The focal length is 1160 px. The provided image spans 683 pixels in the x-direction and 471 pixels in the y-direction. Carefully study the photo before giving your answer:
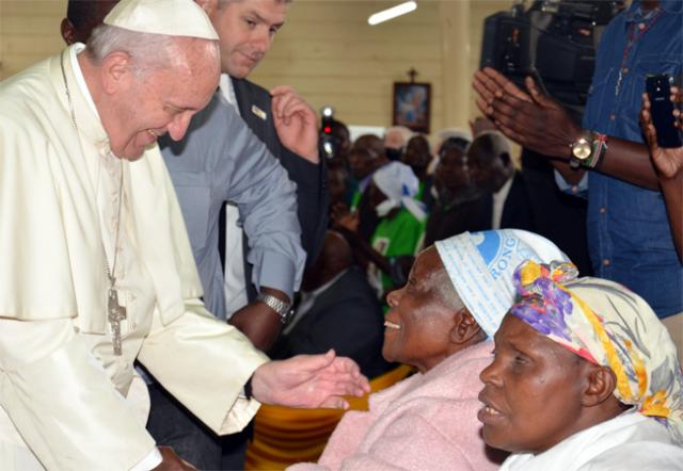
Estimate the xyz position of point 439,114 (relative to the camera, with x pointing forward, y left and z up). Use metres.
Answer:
(15.77, -1.32, 1.64)

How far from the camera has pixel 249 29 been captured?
381 centimetres

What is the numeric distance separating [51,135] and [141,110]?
227 millimetres

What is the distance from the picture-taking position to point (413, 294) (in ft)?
10.5

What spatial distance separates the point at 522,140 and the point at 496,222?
3.13 meters

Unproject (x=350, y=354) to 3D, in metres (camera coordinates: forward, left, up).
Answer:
(5.91, -0.05, -0.60)

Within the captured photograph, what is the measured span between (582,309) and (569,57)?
2.11 metres

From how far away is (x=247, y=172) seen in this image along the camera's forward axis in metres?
3.98

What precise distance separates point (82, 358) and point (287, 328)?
3.91 meters

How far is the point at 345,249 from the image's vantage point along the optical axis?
630 centimetres

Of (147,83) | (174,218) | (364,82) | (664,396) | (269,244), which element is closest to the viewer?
(664,396)

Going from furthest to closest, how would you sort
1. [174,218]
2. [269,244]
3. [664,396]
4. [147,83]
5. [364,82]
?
[364,82], [269,244], [174,218], [147,83], [664,396]

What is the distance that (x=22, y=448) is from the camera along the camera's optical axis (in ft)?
9.30

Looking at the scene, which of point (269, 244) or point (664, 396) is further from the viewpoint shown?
point (269, 244)

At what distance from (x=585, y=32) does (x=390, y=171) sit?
15.2ft

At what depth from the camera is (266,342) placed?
13.0 ft

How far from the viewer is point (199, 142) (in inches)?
152

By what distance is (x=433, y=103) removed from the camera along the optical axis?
15773 millimetres

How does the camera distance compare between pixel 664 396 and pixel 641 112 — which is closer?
pixel 664 396

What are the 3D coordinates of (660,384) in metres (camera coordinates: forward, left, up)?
(2.37, -0.65, -0.30)

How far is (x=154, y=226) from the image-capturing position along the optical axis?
128 inches

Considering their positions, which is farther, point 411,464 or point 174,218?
point 174,218

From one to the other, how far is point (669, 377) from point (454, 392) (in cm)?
69
